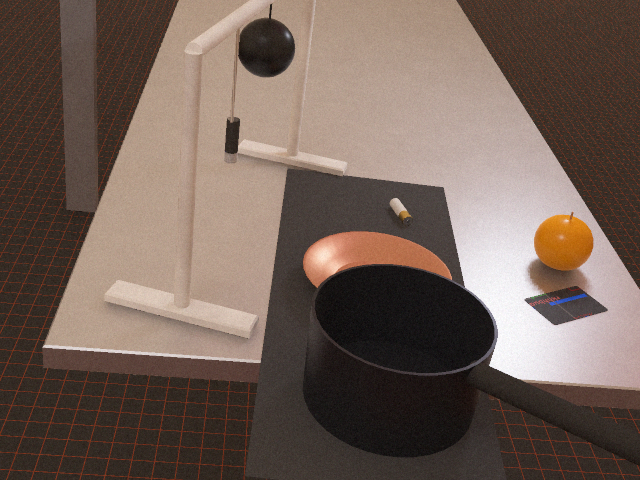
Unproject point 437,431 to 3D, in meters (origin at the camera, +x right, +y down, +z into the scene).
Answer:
(0.102, 0.167, 0.747)

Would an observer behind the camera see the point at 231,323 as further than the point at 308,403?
Yes

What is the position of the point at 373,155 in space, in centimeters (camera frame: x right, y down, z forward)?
(8.1, -12.8, 130.0)

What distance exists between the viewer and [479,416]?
813 millimetres

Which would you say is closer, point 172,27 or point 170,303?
point 170,303

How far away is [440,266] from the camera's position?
1.00 metres

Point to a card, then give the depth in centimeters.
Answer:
[565,305], 100.0 centimeters

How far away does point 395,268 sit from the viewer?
33.39 inches

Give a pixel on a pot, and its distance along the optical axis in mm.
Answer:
(419, 340), 880 mm

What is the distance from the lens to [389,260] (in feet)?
3.37

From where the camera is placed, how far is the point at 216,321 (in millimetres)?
875

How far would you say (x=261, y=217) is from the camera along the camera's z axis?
1.09m

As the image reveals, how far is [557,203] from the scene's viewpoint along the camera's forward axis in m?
1.23

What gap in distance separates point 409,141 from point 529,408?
73.8cm

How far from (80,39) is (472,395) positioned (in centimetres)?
162.5

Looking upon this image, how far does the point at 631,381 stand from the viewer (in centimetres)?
89.1

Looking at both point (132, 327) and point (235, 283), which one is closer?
point (132, 327)

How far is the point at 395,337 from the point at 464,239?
10.51 inches

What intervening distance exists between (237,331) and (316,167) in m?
0.41
